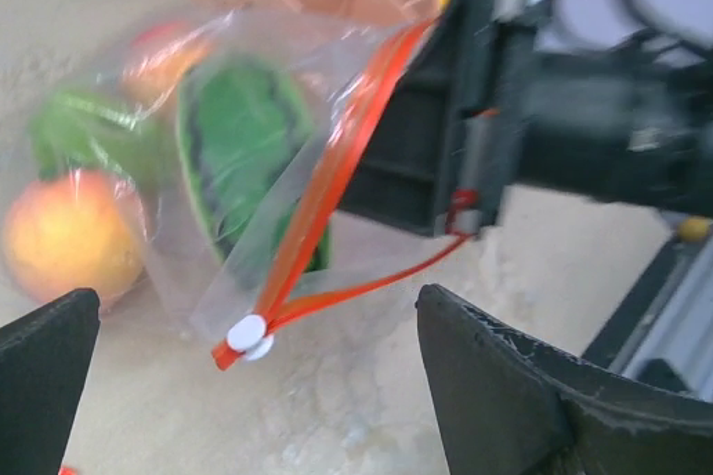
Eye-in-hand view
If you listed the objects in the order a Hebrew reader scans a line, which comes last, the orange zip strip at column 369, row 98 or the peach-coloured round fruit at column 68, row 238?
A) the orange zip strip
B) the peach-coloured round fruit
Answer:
B
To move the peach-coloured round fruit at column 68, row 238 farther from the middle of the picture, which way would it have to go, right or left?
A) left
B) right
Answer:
A
